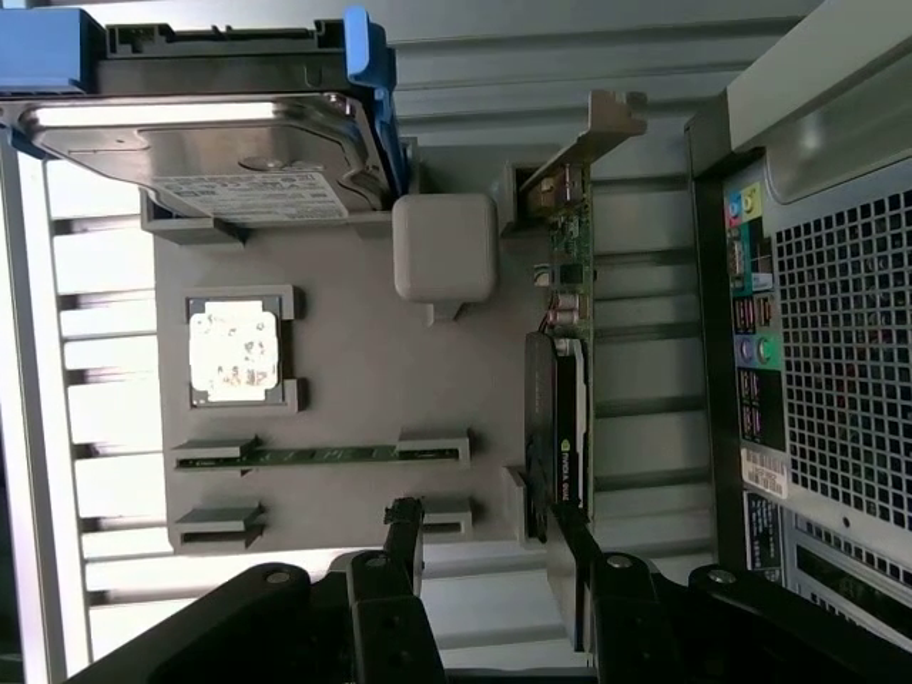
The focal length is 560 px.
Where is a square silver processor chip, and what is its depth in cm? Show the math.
Position in the image: (232, 335)
Edges: (232, 300), (236, 401)
Apparent span = √((236 - 232)² + (401 - 300)²) = 101 px
Physical span ≈ 5.1 cm
Distance = focal length · physical span / apparent span = 560 · 5.1 / 101 = 28.3 cm
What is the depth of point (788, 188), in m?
0.231
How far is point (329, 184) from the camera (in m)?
0.211
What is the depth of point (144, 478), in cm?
30.0
